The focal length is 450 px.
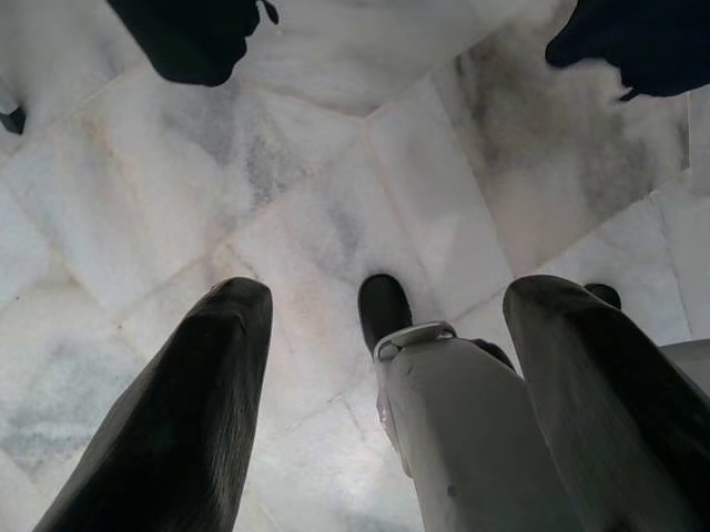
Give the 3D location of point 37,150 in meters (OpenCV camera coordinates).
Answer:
(-0.459, -0.161, 0.633)

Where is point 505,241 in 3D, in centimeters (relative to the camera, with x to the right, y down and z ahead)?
(20.5, -3.2, 63.8)

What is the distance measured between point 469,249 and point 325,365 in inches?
10.39

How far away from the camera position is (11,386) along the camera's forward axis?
0.66 m

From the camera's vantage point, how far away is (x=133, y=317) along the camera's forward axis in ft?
2.12

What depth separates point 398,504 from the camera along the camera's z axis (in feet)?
2.17

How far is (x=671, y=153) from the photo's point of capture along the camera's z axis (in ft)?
2.08

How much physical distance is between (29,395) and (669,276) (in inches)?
37.36

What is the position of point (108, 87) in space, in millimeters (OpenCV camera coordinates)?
(-354, -247, 626)

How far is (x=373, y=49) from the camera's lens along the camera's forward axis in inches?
24.41

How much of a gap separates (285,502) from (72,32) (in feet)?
2.41

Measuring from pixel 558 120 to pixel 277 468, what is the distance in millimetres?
642

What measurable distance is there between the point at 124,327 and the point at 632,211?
74.9cm

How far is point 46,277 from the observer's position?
64.6 centimetres

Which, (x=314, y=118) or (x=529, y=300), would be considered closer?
(x=529, y=300)

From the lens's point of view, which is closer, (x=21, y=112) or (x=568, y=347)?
(x=568, y=347)

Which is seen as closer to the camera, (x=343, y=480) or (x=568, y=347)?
(x=568, y=347)

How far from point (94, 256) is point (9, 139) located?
202mm

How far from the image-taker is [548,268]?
2.108 feet

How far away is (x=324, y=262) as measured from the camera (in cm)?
63.8

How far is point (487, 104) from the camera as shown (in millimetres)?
627
